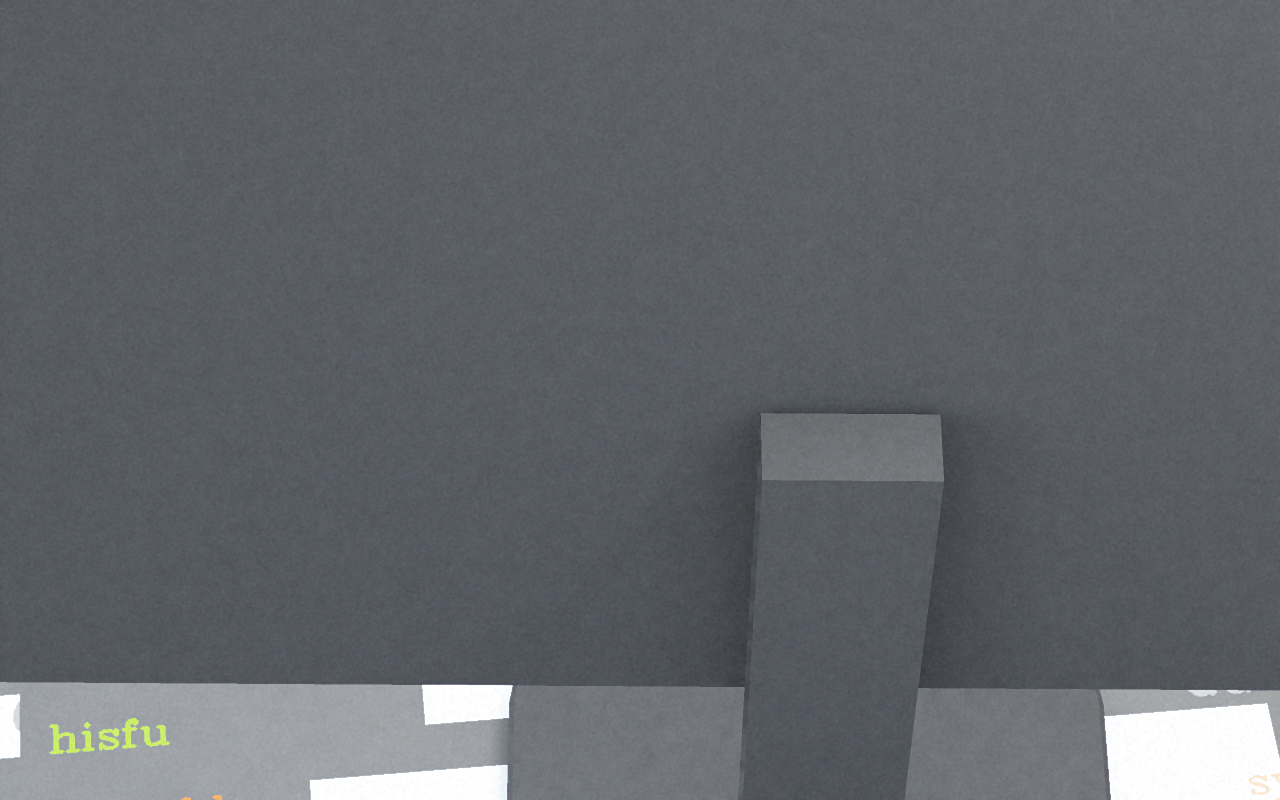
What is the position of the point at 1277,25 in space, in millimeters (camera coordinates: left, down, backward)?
(-172, -101, -1087)

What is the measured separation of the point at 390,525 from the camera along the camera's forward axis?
1.28m

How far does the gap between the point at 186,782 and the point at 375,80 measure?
1.452ft

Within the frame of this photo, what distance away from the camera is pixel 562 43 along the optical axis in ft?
3.59

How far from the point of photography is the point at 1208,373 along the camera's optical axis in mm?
1215

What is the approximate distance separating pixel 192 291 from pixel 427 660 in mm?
210

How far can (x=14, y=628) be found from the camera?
1330 mm

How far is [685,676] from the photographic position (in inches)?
53.27

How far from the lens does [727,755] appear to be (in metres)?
1.47

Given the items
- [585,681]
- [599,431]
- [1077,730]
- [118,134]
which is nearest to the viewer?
[118,134]

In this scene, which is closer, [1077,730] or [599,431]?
[599,431]

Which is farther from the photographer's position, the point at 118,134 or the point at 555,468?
the point at 555,468

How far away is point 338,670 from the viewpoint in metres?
1.35

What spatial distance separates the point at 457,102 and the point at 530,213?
0.172 feet

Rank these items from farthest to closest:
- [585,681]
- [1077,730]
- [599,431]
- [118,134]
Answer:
[1077,730] > [585,681] > [599,431] > [118,134]

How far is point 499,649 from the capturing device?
1340mm

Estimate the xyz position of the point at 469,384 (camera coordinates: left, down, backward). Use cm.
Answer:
(5.2, -0.5, -122.0)

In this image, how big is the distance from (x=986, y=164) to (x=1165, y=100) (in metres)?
0.06

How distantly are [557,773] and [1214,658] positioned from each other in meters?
0.26

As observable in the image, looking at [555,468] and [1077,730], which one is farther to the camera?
[1077,730]

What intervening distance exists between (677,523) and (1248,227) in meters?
0.22

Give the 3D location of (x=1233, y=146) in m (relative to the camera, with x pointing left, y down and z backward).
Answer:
(-0.167, -0.071, -1.128)

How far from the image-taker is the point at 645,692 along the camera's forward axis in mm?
1487
